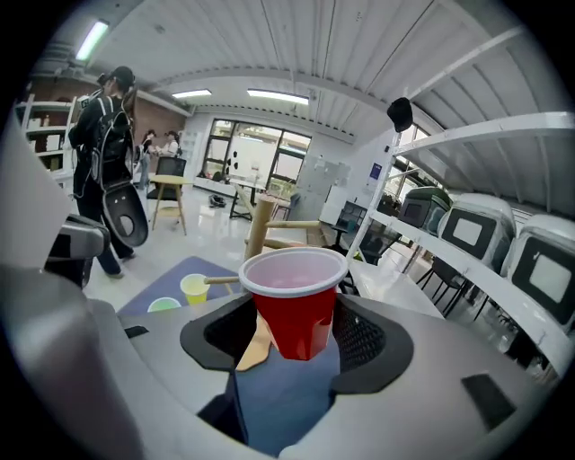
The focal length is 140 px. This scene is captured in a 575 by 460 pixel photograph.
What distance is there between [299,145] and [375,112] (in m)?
2.34

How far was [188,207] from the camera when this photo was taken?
2.43 meters

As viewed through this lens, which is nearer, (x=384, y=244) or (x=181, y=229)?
(x=384, y=244)

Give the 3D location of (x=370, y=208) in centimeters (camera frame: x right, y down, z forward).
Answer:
(48.5, -13.1, 79.8)

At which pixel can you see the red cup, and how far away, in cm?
(296,306), 6.6 cm

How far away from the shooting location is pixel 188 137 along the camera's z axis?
3421 mm

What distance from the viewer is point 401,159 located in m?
3.50

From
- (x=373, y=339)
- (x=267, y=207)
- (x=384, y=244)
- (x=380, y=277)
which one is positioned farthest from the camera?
(x=384, y=244)

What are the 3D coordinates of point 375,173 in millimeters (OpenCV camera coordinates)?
(2393, -1654, 3536)

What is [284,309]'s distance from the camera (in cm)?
6.7

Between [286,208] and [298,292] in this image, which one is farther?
[286,208]

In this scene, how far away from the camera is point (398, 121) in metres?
0.56

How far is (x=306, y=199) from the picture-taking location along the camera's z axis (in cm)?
355.6

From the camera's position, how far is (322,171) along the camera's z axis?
10.871 ft

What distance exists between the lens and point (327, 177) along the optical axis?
3359 mm

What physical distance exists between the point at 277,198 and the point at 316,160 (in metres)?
1.52

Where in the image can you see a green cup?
(163, 306)

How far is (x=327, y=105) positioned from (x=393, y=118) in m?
2.57

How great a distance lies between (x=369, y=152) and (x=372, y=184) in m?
0.96
